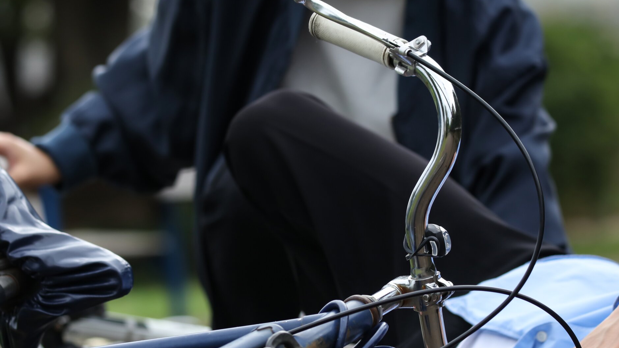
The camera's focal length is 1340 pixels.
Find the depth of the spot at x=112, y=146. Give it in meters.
About 2.63 m

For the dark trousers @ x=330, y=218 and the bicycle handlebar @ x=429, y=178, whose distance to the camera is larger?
The dark trousers

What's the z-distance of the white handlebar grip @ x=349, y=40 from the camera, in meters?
About 1.55 m

